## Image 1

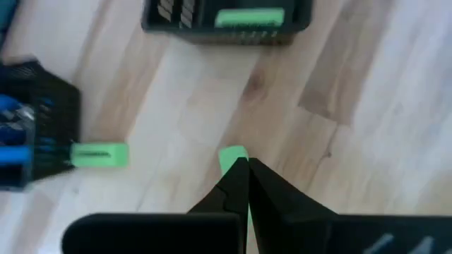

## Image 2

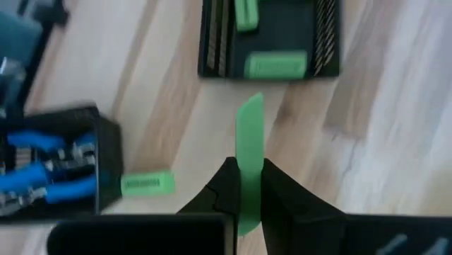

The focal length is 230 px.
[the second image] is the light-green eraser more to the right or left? left
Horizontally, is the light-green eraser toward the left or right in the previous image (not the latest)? left
